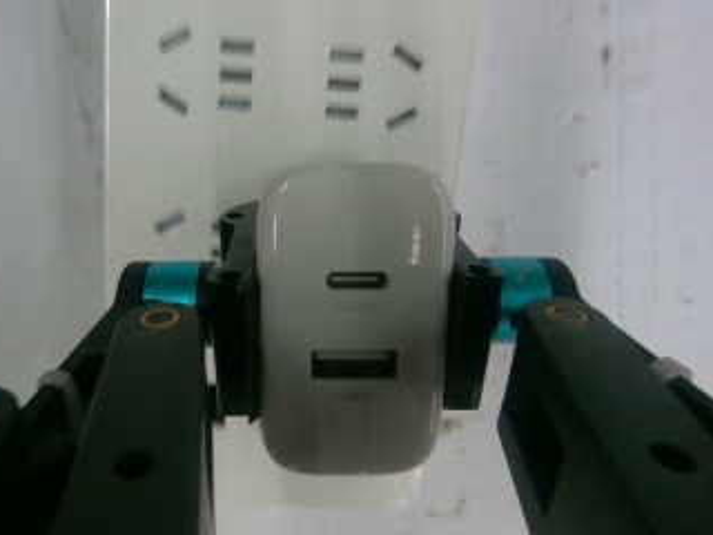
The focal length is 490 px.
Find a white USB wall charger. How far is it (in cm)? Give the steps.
Pixel: (357, 239)
Endpoints: (355, 163), (355, 473)
Size in the image = 473 - 163 = 310 px
Actual size ~ 4.3 cm
Distance from the camera = focal length * actual size / size in the image = 490 * 4.3 / 310 = 6.8 cm
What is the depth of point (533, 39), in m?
0.139
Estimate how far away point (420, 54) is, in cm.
11.2
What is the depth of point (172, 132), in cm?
11.4
